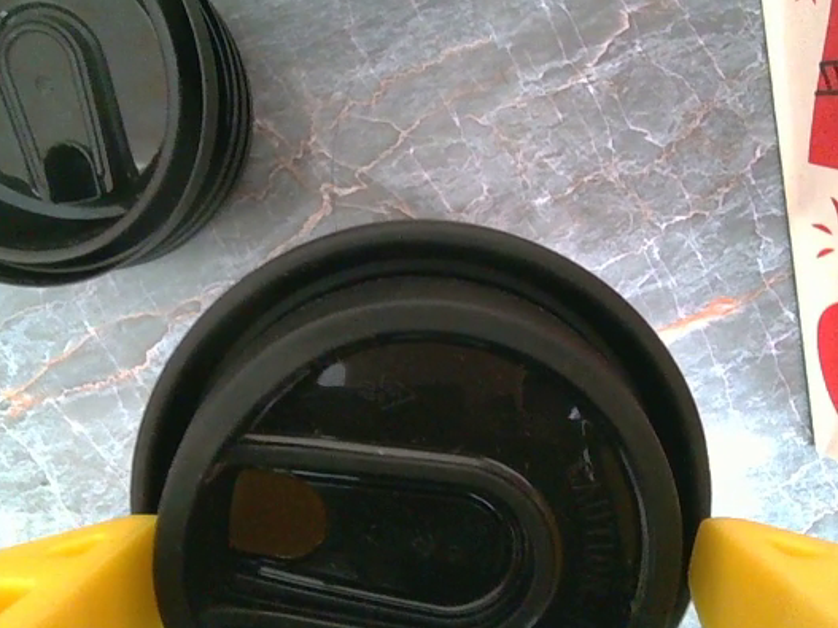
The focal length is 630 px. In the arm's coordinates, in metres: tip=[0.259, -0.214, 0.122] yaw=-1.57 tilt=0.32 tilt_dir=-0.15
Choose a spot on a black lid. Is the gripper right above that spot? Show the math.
Black lid: pixel (425, 482)
Spot straight below the gripper: (431, 547)
Error right in the image ≈ 0.000 m
Error up in the image ≈ 0.012 m
Image right, in the arm's axes = (cos(yaw), sin(yaw)) = (cos(-1.57), sin(-1.57)) = (0.001, -1.000)
Image up, in the arm's axes = (-sin(yaw), cos(yaw)) = (1.000, 0.001)
Move = error right × image right + error up × image up = 0.000 × (0.001, -1.000) + 0.012 × (1.000, 0.001) = (0.012, 0.000) m
Goal = tip + move = (0.259, -0.214) + (0.012, 0.000) = (0.271, -0.214) m
Distance to move = √(0.012² + 0.000²) = 0.012 m
Lined up (within 0.02 m)? 0.012 < 0.02, so yes
